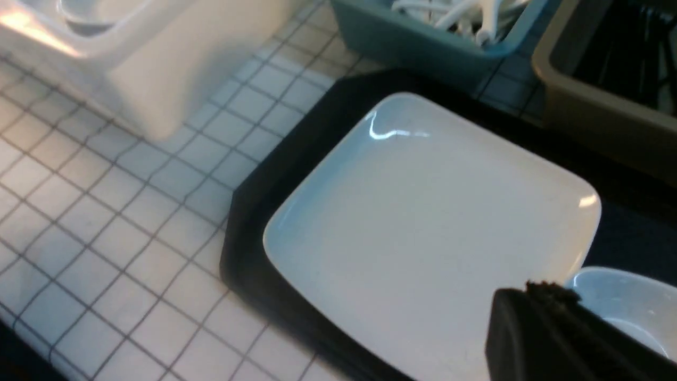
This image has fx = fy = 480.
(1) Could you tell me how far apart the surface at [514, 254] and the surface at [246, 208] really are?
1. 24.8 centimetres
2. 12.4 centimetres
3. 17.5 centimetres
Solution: 1
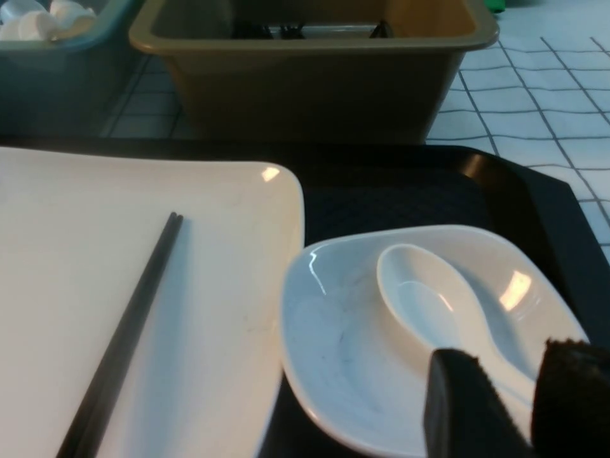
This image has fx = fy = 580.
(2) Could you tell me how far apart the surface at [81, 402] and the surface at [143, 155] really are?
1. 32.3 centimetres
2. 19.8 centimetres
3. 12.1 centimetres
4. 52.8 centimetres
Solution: 2
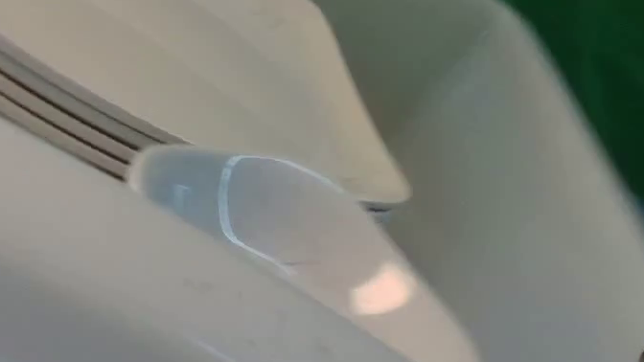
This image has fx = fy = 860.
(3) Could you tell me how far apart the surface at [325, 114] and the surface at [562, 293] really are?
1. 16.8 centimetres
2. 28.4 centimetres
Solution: 1
